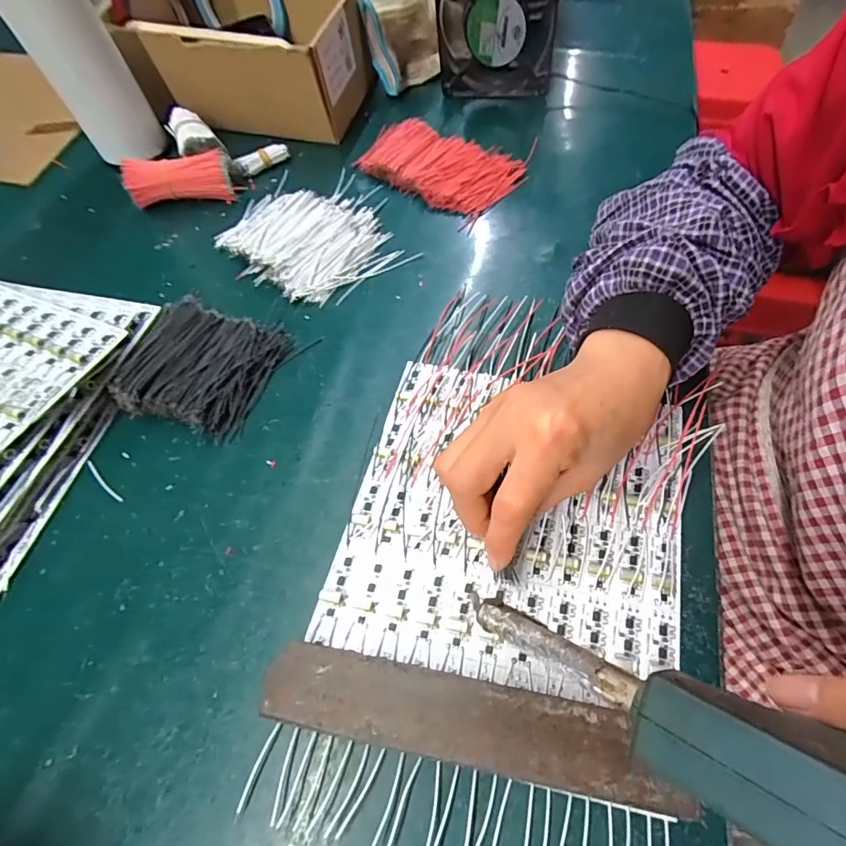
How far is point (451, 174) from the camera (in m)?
0.44
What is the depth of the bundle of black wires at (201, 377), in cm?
32.8
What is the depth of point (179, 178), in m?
0.40
